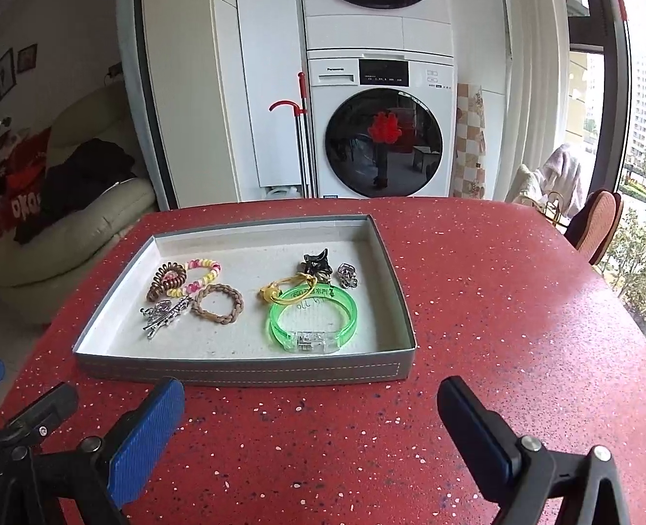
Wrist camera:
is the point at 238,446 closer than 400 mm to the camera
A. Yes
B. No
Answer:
A. Yes
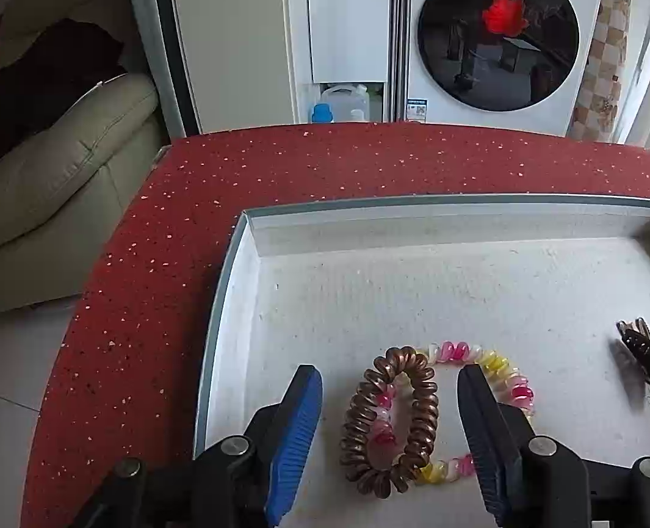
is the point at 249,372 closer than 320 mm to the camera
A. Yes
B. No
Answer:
A. Yes
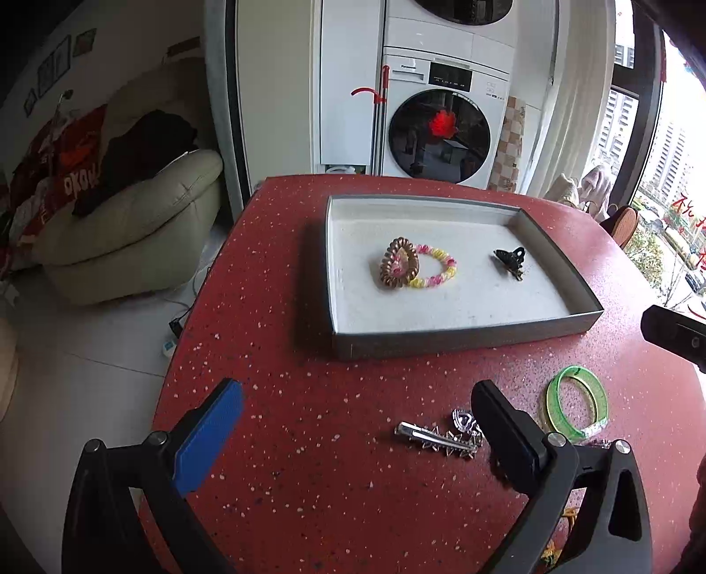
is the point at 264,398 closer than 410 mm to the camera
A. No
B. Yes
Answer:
B. Yes
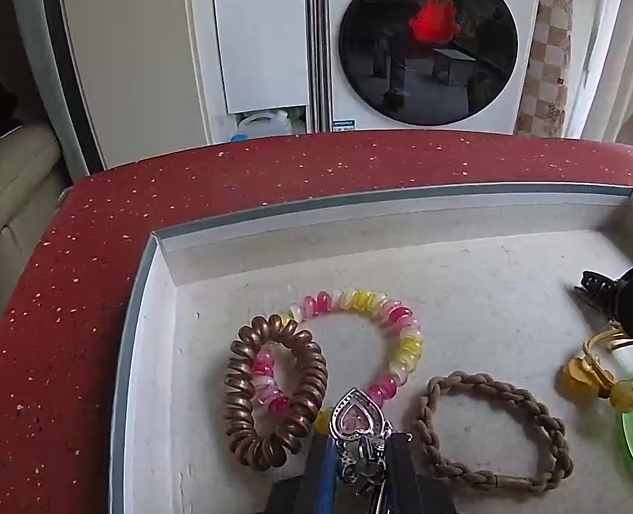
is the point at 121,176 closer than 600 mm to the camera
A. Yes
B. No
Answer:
A. Yes
